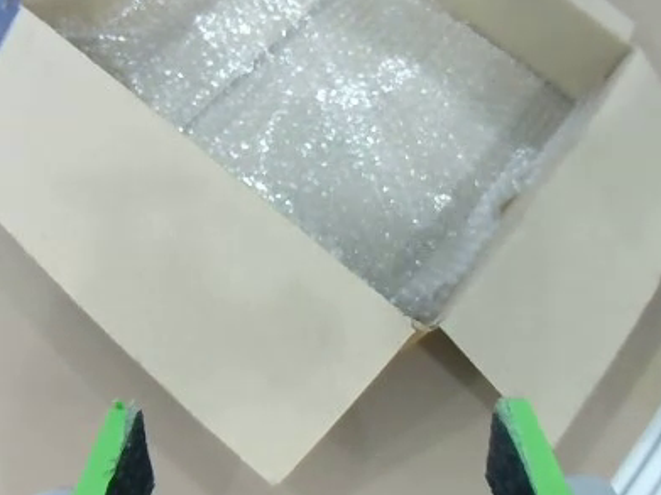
Is the point at column 465, row 404 farther from the camera than the point at column 457, row 56?
no

Is the distance from the camera to the point at column 379, row 353 greater than the distance to the point at column 595, row 431?
no

Tell me the distance from the camera to the point at column 438, row 353. Use millimetres.
I'd estimate 414 millimeters.

Measure the point at column 457, row 56 to the point at column 93, row 115, straight line. Use millimetres.
That's roughly 286 millimeters.

which is nearer, the point at column 93, row 115 or the point at column 658, row 70
It looks like the point at column 93, row 115 is nearer.

Checking: how far is the point at column 658, row 70 from the point at column 379, row 353, in millimetres?
Roughly 400 millimeters in a straight line.

What is the true 3D distance from the point at column 595, row 431 to the point at column 465, row 404, in millimetres?
approx 104 millimeters

